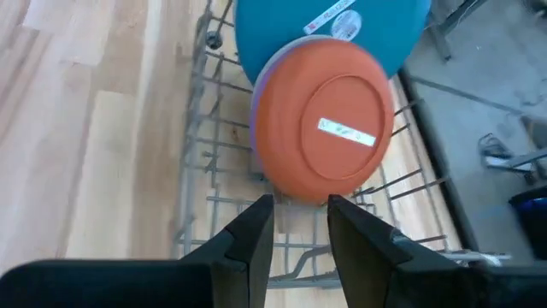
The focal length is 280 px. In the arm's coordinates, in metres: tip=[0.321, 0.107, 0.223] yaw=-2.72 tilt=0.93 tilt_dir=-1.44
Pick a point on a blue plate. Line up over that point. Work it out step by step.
Blue plate: pixel (380, 24)
Spot straight below the gripper: (207, 271)
Offset right in the picture ≈ 0.159 m
Offset up in the picture ≈ 0.283 m
Picture right, in the arm's axes = (cos(yaw), sin(yaw)) = (cos(-2.72), sin(-2.72)) = (-0.912, -0.409)
Picture up, in the arm's axes = (-sin(yaw), cos(yaw)) = (0.409, -0.912)
Move = offset right * picture right + offset up * picture up = 0.159 * (-0.912, -0.409) + 0.283 * (0.409, -0.912) = (-0.029, -0.323) m
Goal = tip + move = (0.321, 0.107) + (-0.029, -0.323) = (0.292, -0.216) m
Distance to move = sqrt((-0.029)^2 + (-0.323)^2) = 0.324 m
Already lined up (within 0.02 m)? 0.324 >= 0.02, so no
